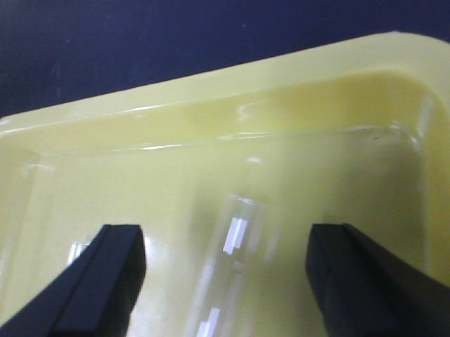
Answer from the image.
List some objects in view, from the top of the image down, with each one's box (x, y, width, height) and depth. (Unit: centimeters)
yellow plastic tray: [0, 33, 450, 304], 13.7 cm
clear plastic tube: [184, 194, 82, 143], 16.0 cm

